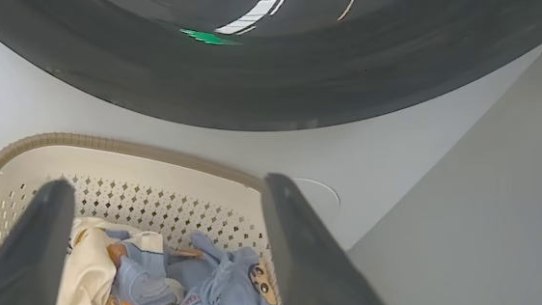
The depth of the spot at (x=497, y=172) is 84 cm.
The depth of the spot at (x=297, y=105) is 36 cm.
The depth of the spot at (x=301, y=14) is 32 cm.
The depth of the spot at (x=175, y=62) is 33 cm.
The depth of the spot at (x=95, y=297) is 35 cm.
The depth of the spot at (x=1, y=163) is 36 cm.
